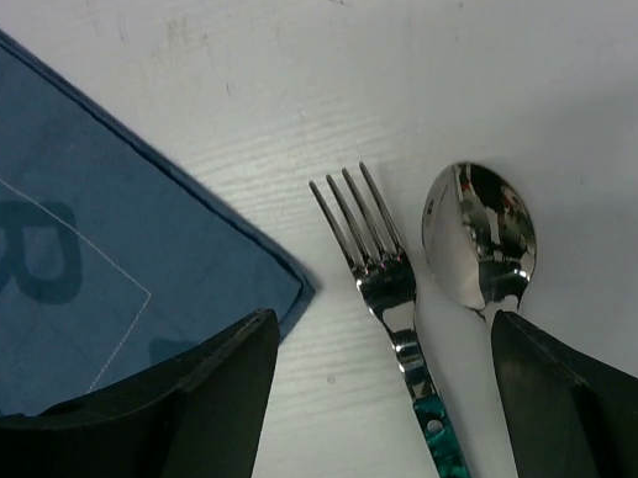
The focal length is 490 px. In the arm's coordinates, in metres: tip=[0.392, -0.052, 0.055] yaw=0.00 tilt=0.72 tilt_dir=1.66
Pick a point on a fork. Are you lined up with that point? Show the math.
Fork: at (393, 292)
Where the gripper would land if lowered straight down: (392, 287)
Gap right in the image ≈ 0.000 m
Gap up in the image ≈ -0.002 m
Image right, in the arm's axes = (cos(yaw), sin(yaw)) = (cos(0.00), sin(0.00)) = (1.000, 0.000)
Image up, in the arm's axes = (-sin(yaw), cos(yaw)) = (0.000, 1.000)
Move = gap right × image right + gap up × image up = 0.000 × (1.000, 0.000) + (-0.002) × (0.000, 1.000) = (0.000, -0.002) m
Goal = tip + move = (0.392, -0.052) + (0.000, -0.002) = (0.392, -0.054) m
Distance to move = √(0.000² + (-0.002)²) = 0.002 m
Lined up (within 0.02 m)? 0.002 < 0.02, so yes
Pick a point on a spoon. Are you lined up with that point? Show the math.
Spoon: at (479, 235)
Where the gripper would land if lowered straight down: (392, 287)
Gap right in the image ≈ 0.032 m
Gap up in the image ≈ 0.023 m
Image right, in the arm's axes = (cos(yaw), sin(yaw)) = (cos(0.00), sin(0.00)) = (1.000, 0.000)
Image up, in the arm's axes = (-sin(yaw), cos(yaw)) = (0.000, 1.000)
Move = gap right × image right + gap up × image up = 0.032 × (1.000, 0.000) + 0.023 × (0.000, 1.000) = (0.032, 0.023) m
Goal = tip + move = (0.392, -0.052) + (0.032, 0.023) = (0.424, -0.029) m
Distance to move = √(0.032² + 0.023²) = 0.039 m
Lined up (within 0.02 m)? 0.039 ≥ 0.02, so no
